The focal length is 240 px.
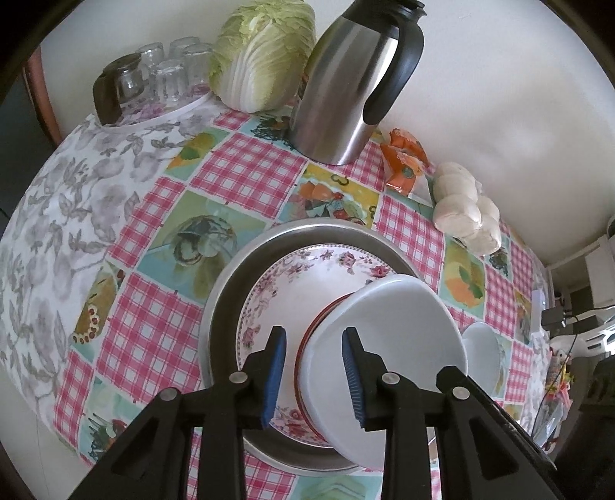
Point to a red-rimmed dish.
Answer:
(300, 353)

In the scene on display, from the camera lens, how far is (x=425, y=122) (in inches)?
14.48

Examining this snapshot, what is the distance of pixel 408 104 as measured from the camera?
0.35 meters

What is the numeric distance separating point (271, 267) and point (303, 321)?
5.8cm

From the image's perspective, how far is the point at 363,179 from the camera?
33.2cm

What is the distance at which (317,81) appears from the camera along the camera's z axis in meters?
0.22

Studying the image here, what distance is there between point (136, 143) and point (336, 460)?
47.1 cm

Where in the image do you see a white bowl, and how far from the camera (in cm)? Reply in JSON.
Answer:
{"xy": [392, 339], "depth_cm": 15.9}

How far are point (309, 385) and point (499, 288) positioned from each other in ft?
1.45

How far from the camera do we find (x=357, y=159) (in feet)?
1.12

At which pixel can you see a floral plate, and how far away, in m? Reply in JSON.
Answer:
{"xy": [277, 285], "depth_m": 0.197}

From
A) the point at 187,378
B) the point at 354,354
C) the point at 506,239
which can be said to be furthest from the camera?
the point at 506,239

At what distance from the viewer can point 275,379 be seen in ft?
0.27

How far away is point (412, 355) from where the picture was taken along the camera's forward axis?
0.15 meters

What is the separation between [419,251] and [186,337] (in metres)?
0.31

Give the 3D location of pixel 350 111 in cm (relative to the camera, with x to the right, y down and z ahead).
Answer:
(4.9, -19.8, 24.3)

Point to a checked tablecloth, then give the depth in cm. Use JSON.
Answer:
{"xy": [238, 173], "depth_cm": 27.4}

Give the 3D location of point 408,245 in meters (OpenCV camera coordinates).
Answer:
(0.136, -0.035, 0.311)

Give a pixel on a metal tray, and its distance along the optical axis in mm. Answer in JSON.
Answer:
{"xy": [227, 281], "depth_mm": 168}

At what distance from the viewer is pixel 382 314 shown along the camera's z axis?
0.15m

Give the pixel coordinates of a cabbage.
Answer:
[261,54]

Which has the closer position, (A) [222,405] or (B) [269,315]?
(A) [222,405]

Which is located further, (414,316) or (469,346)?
(469,346)
